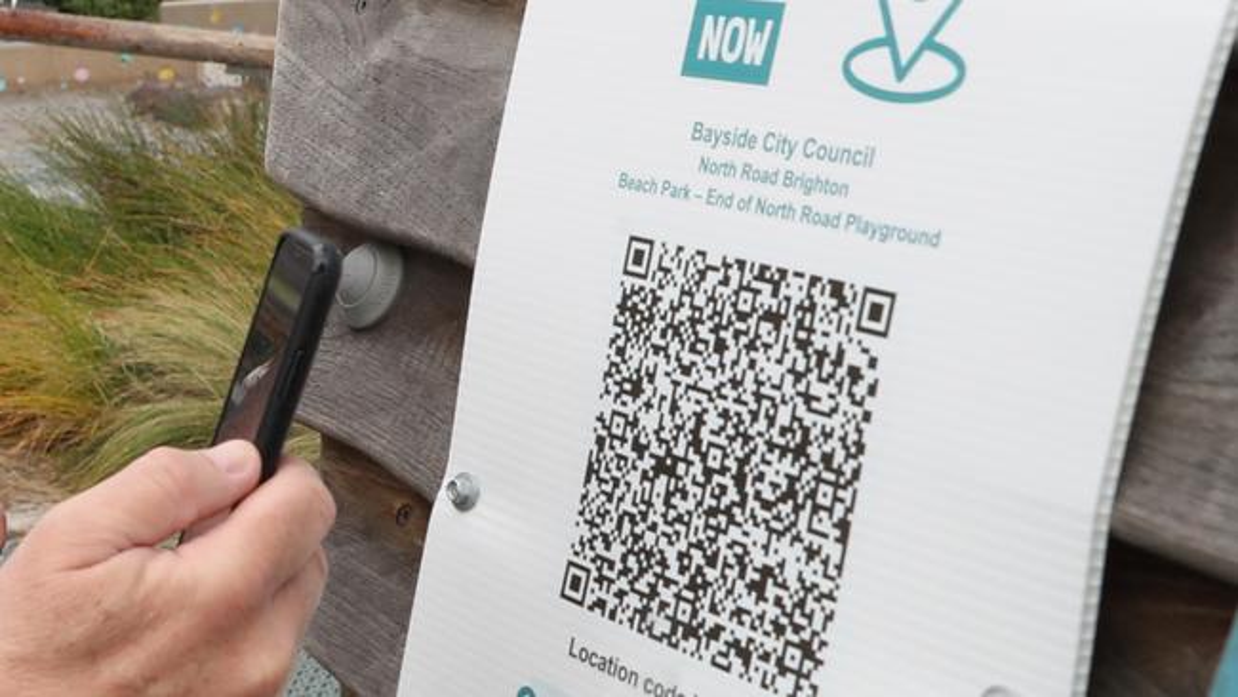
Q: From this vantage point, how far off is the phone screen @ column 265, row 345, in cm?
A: Approximately 111.5 cm.
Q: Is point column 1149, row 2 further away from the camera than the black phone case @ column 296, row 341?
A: Nope.
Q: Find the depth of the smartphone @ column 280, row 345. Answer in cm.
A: The camera is 107.5 cm from the smartphone @ column 280, row 345.
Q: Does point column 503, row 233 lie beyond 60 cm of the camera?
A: Yep.
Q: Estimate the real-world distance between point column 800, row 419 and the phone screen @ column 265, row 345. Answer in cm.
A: I'd say 27.1 cm.
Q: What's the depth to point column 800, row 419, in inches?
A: Its depth is about 38.9 in.
